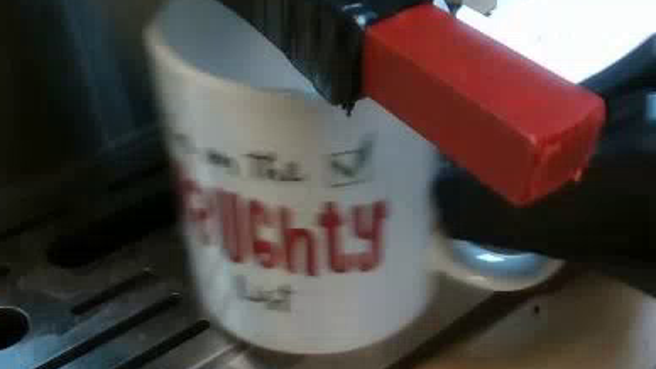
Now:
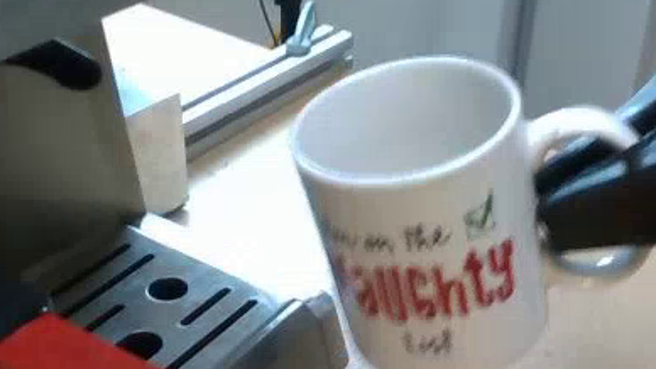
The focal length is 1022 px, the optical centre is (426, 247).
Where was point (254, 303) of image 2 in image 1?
hidden
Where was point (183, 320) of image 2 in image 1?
hidden
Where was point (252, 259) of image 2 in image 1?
hidden
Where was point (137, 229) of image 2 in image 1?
[453, 19]
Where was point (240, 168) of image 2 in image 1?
out of view
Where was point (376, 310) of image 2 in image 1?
out of view
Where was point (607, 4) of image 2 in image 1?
out of view
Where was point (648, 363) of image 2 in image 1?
out of view
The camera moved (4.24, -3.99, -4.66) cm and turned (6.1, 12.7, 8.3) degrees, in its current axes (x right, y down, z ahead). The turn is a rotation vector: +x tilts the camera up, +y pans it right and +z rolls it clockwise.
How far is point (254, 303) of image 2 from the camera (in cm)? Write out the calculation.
In image 1: hidden, so can't triangulate
Estimated depth ≈ 48.5 cm
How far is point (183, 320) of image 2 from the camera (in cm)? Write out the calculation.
In image 1: hidden, so can't triangulate
Estimated depth ≈ 47.0 cm
